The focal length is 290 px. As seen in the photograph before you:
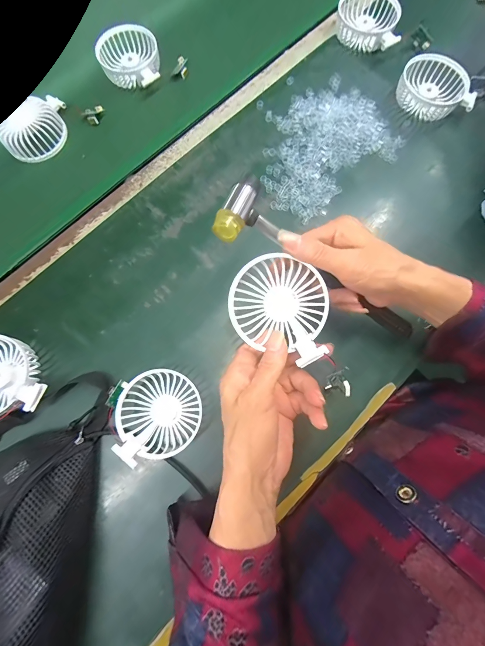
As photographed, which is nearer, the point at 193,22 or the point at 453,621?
the point at 453,621

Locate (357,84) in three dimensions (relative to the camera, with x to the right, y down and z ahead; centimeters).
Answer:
(16.8, -34.9, 43.1)

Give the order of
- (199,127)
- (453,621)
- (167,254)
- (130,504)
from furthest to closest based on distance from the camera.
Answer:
(199,127) → (167,254) → (130,504) → (453,621)

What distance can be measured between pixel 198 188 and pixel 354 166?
0.715 feet

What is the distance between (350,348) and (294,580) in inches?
9.25

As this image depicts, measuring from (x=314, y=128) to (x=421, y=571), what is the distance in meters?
0.49

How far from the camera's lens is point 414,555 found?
198 millimetres

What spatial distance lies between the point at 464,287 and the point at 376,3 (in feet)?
1.60

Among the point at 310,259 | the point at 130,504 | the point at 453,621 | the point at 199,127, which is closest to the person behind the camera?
the point at 453,621

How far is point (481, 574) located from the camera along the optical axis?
170mm

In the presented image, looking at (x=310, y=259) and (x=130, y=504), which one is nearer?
(x=310, y=259)

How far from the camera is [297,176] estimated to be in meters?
0.40

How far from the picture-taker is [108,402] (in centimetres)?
32.1

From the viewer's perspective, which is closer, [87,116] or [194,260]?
[194,260]

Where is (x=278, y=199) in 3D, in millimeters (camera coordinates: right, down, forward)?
(49, -166, 395)

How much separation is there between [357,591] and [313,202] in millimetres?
395

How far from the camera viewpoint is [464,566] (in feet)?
0.58

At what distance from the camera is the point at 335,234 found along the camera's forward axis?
0.846ft

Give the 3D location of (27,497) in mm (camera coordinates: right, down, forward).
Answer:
(-200, 162, 274)

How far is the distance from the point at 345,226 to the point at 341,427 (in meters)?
0.23

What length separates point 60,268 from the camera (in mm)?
377

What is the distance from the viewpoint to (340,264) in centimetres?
24.3

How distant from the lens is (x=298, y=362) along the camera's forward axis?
26.3 cm
